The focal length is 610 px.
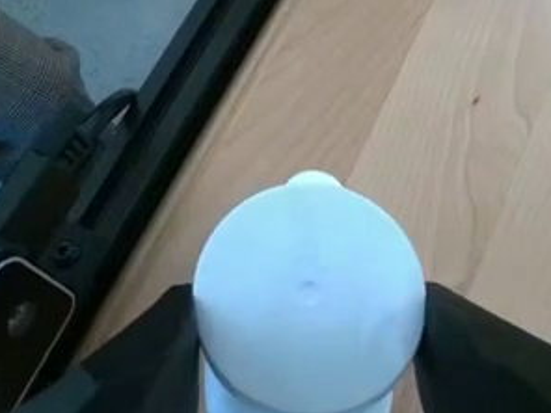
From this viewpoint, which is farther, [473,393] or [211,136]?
[211,136]

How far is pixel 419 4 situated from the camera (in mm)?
222

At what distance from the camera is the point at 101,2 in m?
1.007

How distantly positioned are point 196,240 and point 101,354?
118 millimetres

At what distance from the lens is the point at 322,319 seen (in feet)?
0.329

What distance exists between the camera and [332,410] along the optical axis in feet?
0.319

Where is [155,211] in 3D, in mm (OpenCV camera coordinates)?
(-41, 2, 204)

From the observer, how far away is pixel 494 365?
3.14 inches

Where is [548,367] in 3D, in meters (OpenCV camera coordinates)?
(0.033, 0.020, 0.075)

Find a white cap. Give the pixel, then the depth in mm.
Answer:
(311,311), 100 mm

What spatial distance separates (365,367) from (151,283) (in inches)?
4.21

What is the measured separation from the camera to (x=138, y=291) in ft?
0.625

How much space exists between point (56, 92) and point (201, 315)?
1.669 ft

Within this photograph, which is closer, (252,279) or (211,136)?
(252,279)

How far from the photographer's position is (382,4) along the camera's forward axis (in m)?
0.223

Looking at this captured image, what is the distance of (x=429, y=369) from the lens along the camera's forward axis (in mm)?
103

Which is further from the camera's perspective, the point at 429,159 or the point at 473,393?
the point at 429,159
